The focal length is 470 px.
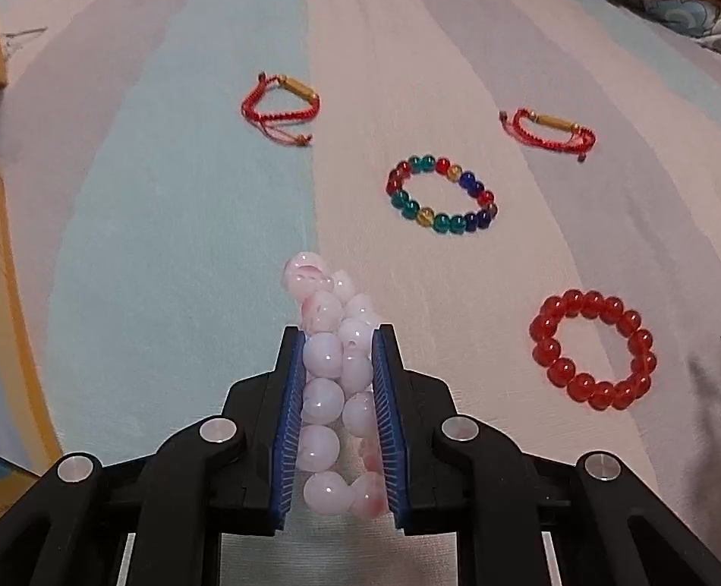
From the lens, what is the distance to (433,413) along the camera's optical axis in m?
0.089

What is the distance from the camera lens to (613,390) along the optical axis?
21.1 centimetres

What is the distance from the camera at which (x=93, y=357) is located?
0.644 feet

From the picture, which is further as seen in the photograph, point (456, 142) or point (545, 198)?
point (456, 142)

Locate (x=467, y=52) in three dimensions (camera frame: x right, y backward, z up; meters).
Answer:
(0.109, -0.409, 0.234)

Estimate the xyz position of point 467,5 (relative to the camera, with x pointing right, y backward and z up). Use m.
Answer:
(0.143, -0.503, 0.361)

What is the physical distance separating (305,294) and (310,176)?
0.156 meters

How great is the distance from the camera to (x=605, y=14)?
1.917 feet

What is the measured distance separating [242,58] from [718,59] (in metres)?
0.806

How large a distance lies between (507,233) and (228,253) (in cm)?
15.9

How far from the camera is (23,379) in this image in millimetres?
167

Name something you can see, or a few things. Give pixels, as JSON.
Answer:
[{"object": "multicolour bead bracelet", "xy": [443, 194]}, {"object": "red bead bracelet", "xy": [595, 350]}, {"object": "pink bead bracelet", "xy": [333, 380]}]

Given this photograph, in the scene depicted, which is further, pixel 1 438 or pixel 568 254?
pixel 568 254

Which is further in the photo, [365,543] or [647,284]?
[647,284]

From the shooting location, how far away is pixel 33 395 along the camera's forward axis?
6.66 inches

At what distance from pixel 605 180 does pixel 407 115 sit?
158 millimetres

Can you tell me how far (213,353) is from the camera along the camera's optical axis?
0.678 feet

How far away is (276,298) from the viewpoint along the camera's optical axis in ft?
0.741
